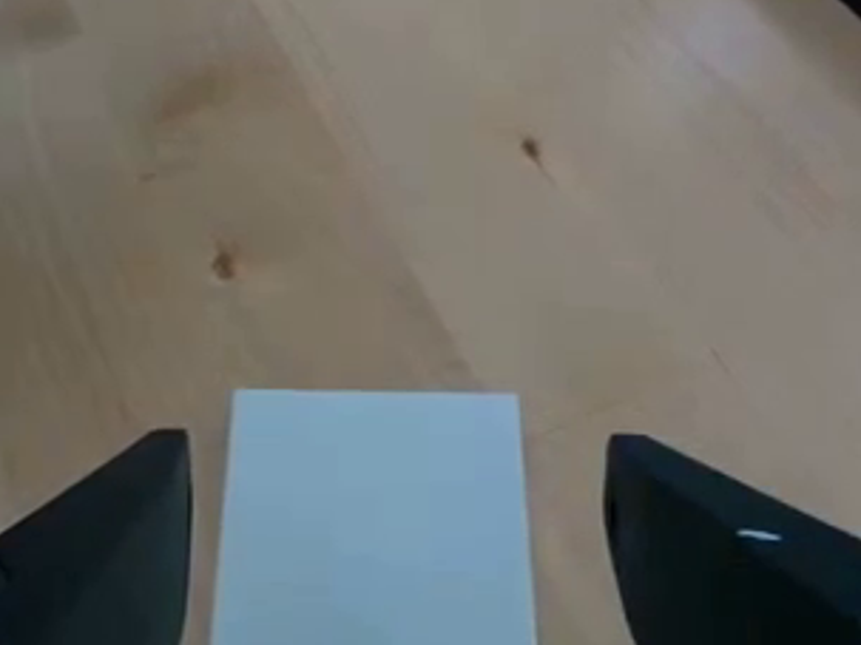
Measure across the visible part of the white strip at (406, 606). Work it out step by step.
True span ≈ 5.3 cm
Edges: (217, 606), (532, 606)
Span in pixels = 532 - 217 = 315 px
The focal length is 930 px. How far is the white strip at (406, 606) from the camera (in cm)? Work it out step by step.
Depth = focal length * true span / span in pixels = 930 * 5.3 / 315 = 15.6 cm
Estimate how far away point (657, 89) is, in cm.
21.6
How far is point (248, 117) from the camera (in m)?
0.217
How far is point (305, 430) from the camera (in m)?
0.174
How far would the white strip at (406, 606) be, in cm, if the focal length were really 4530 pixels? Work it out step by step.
Depth = focal length * true span / span in pixels = 4530 * 5.3 / 315 = 76.2 cm
